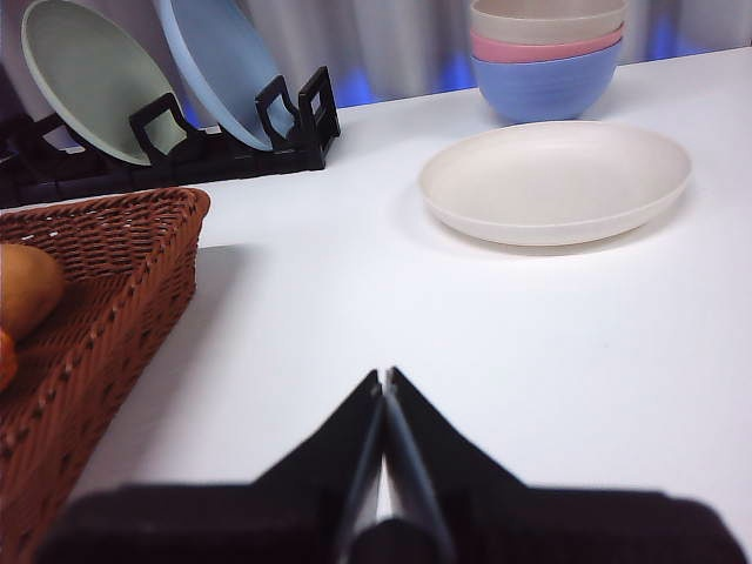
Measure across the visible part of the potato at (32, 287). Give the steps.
Physical span ≈ 5.4 cm
Edge pixels: (32, 247), (32, 330)
Apparent span = 330 − 247 = 83 px
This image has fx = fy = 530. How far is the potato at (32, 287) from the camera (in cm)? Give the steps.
Distance from the camera = focal length × physical span ÷ apparent span = 530 × 5.4 ÷ 83 = 34.5 cm
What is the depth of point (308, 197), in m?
0.51
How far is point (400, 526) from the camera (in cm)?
9.6
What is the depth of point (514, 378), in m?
0.27
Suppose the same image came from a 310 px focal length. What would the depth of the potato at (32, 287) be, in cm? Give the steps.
Distance from the camera = focal length × physical span ÷ apparent span = 310 × 5.4 ÷ 83 = 20.2 cm
